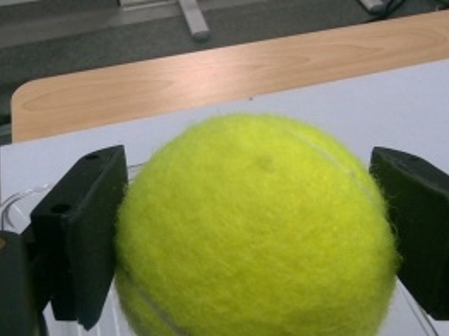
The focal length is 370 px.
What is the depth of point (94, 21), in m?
1.529
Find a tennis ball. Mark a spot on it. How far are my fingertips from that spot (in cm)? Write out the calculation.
Where the fingertips would meet: at (239, 188), depth ≈ 10.8 cm
Tennis ball: at (255, 243), depth ≈ 7.6 cm
Ahead = object depth - fingertip depth = 7.6 - 10.8 = -3.2 cm
Right of the fingertips ≈ 0.2 cm
Down from the fingertips ≈ 1.3 cm
Total distance = √(ahead² + right² + down²) = √((-3.2)² + 0.2² + 1.3²) = 3.5 cm
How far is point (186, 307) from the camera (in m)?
0.080
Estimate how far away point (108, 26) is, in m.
1.514
